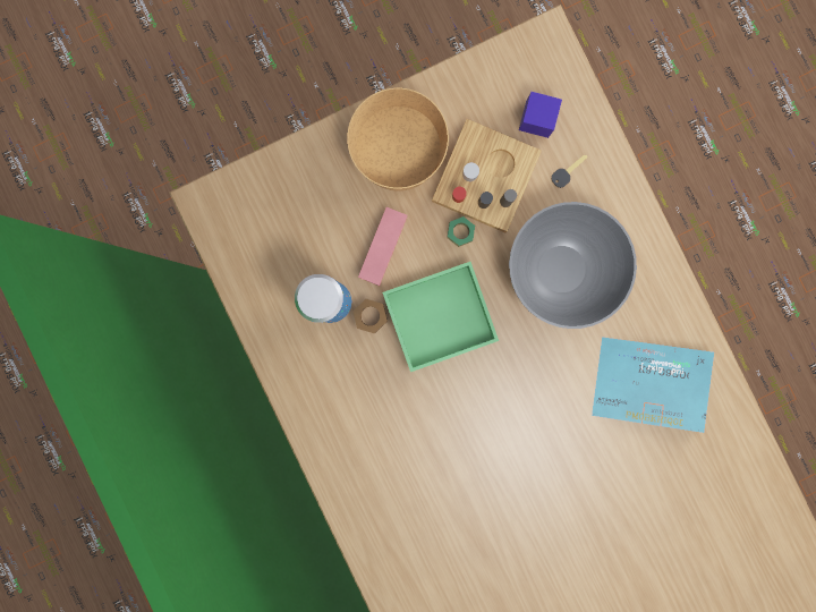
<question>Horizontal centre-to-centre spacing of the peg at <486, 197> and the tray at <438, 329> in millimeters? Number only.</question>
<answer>153</answer>
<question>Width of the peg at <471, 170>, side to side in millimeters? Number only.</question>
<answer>19</answer>
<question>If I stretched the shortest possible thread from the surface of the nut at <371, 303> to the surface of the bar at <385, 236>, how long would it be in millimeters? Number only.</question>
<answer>20</answer>
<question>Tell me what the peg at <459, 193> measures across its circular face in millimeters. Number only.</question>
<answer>17</answer>
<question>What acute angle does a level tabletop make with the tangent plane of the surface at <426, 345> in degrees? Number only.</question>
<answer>0</answer>
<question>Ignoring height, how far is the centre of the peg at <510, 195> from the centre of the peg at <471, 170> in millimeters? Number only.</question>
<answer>56</answer>
